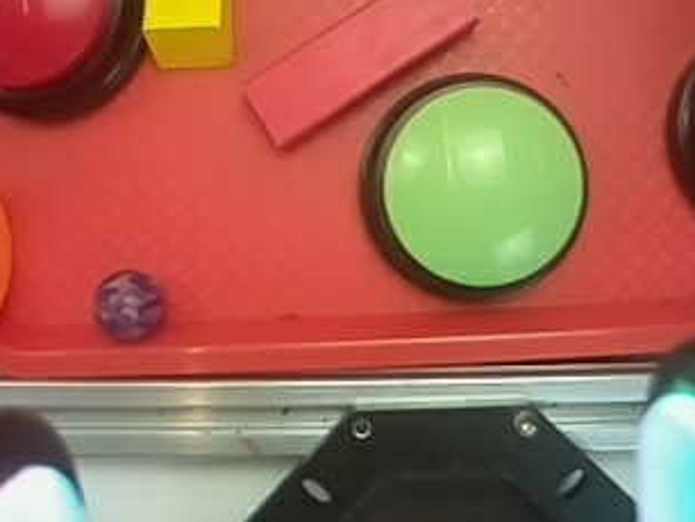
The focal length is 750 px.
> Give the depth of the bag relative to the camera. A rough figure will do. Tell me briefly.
I can't see the bag here.
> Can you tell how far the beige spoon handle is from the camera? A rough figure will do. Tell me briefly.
I can't answer that: there isn't a beige spoon handle in the photo.
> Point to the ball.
(132, 305)
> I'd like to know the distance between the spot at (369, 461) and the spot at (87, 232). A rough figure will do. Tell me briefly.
roughly 14 cm
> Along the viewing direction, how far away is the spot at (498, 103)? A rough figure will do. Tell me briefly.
Looks like 27 cm.
